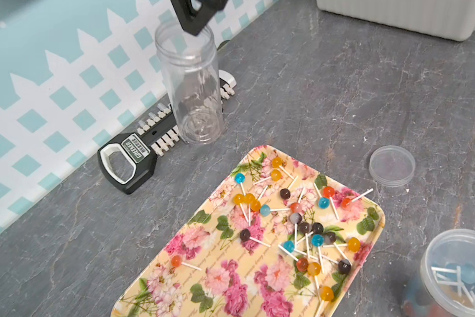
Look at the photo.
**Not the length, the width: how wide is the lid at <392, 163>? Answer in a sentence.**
To grasp the lid at <392, 163>, the gripper must open about 0.056 m.

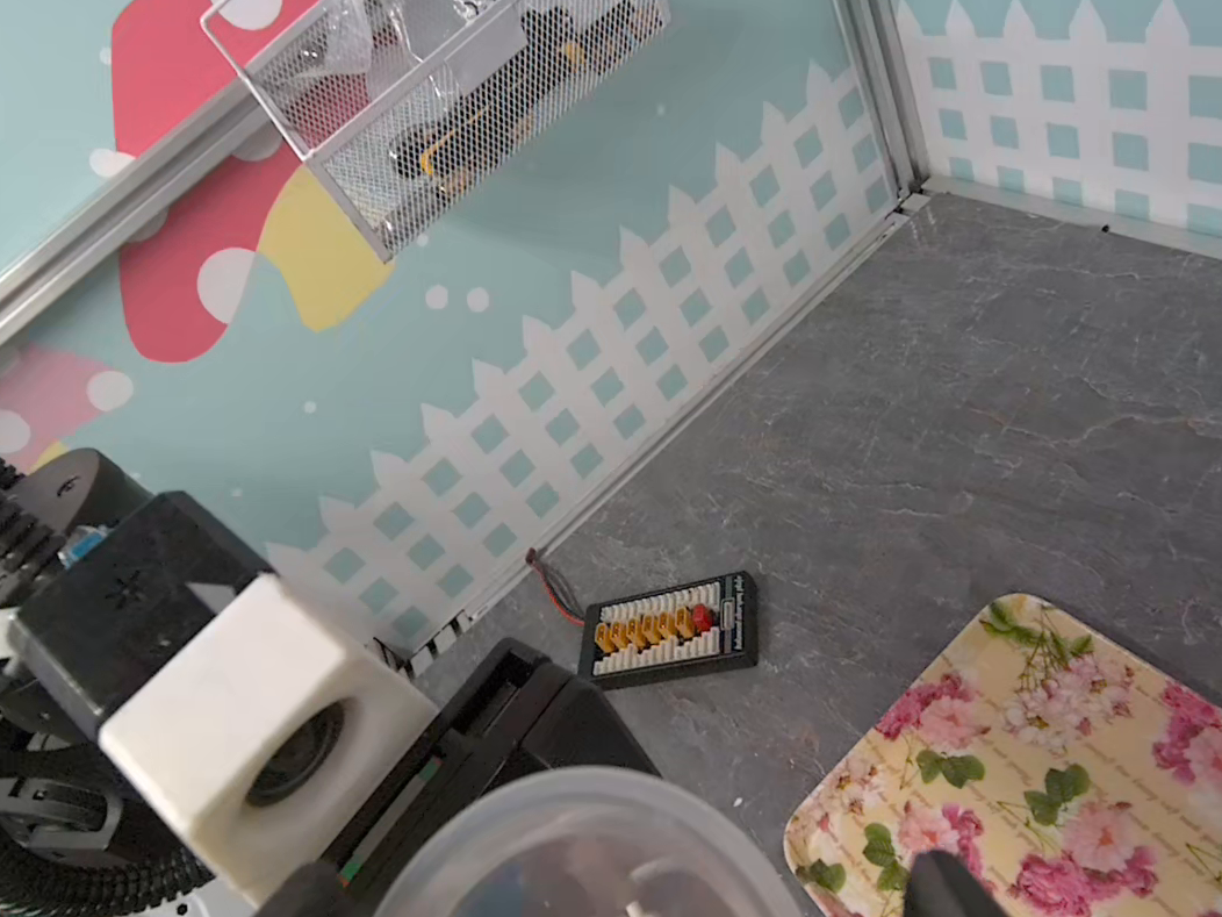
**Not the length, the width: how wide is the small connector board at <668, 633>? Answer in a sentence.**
To grasp the small connector board at <668, 633>, the gripper must open about 0.068 m.

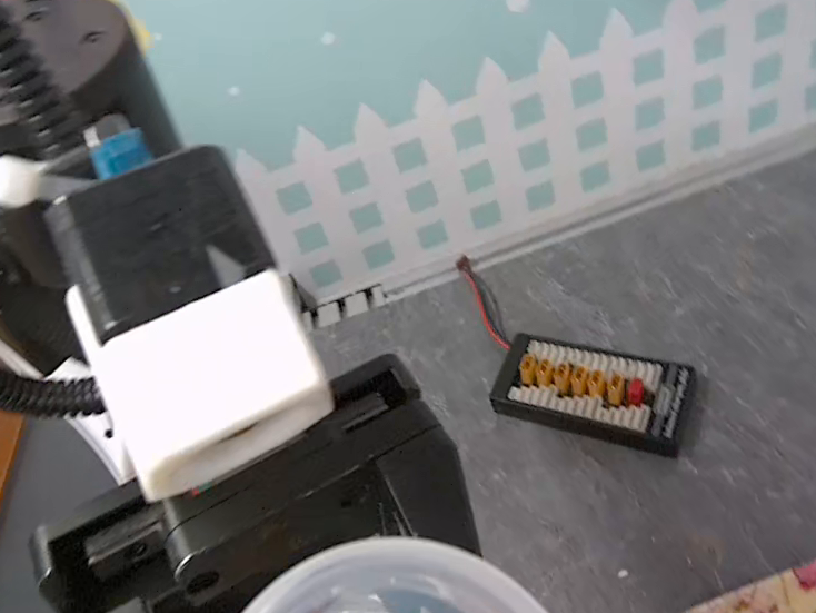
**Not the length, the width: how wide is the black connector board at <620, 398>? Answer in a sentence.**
To grasp the black connector board at <620, 398>, the gripper must open about 0.062 m.

